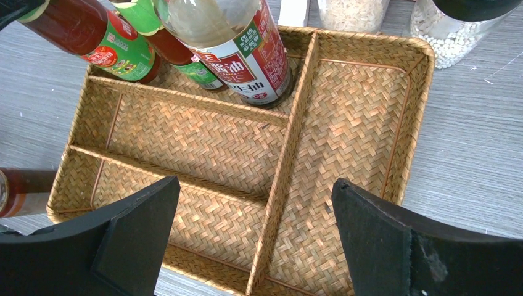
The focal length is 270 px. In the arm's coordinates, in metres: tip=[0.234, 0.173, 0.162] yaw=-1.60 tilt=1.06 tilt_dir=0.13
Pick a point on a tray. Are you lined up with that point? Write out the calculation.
Tray: at (364, 123)
Going straight down, the gripper lands at: (292, 188)
Offset right in the image ~ 0.077 m
Offset up in the image ~ 0.066 m
Image right, in the arm's axes = (cos(yaw), sin(yaw)) = (cos(-1.60), sin(-1.60)) = (-0.029, -1.000)
Image up, in the arm's axes = (-sin(yaw), cos(yaw)) = (1.000, -0.029)
Move = offset right * image right + offset up * image up = 0.077 * (-0.029, -1.000) + 0.066 * (1.000, -0.029) = (0.064, -0.079) m
New position = tip + move = (0.234, 0.173) + (0.064, -0.079) = (0.298, 0.094) m
Length of the move = sqrt(0.064**2 + (-0.079)**2) = 0.102 m
Lined up (within 0.02 m)? 0.102 >= 0.02, so no
